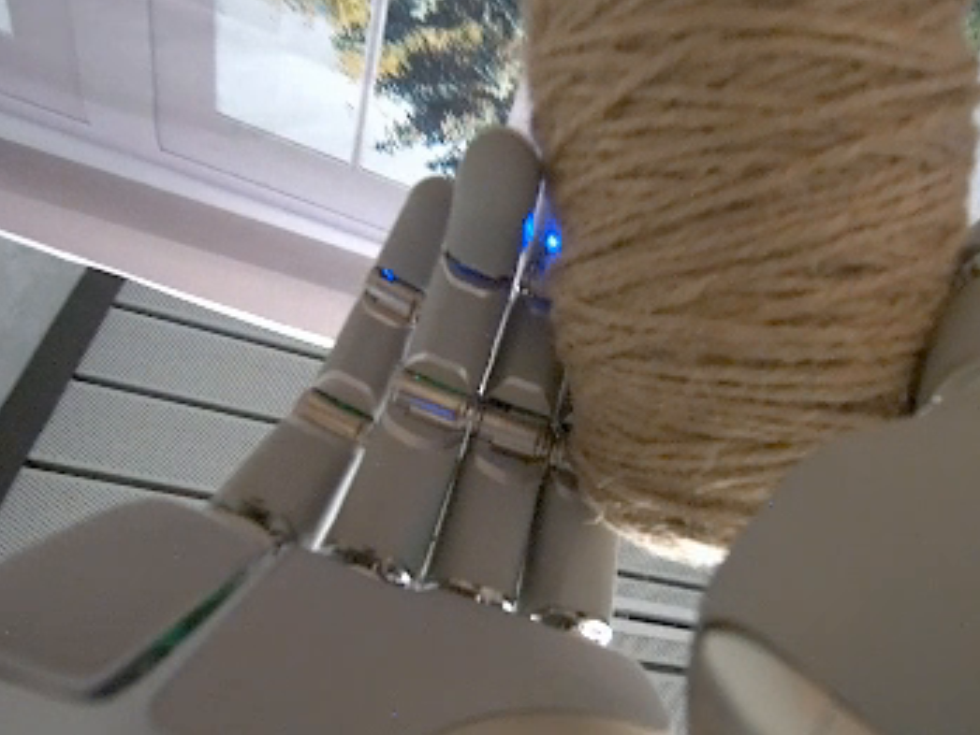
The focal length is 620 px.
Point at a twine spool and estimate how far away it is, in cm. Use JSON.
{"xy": [753, 60], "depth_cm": 7.9}
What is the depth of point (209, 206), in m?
0.60
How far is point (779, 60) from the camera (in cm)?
7.8
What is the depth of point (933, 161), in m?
0.08
